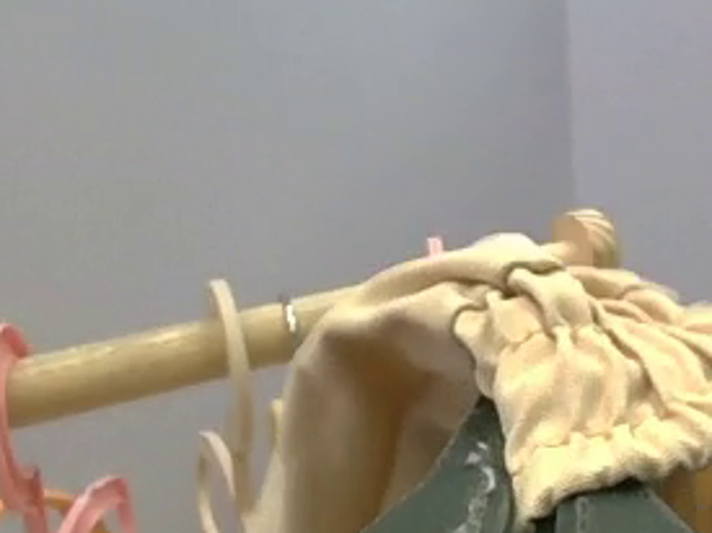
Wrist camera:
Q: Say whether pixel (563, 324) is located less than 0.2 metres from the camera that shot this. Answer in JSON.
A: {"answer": true}
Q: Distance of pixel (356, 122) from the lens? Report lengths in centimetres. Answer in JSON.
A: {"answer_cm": 95.1}
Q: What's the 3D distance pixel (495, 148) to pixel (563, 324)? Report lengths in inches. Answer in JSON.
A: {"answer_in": 36.9}
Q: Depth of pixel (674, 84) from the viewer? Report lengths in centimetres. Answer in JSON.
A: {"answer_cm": 105.1}
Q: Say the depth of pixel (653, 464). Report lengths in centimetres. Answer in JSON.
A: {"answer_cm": 10.5}
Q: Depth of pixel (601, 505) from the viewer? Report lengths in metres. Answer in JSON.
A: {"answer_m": 0.098}
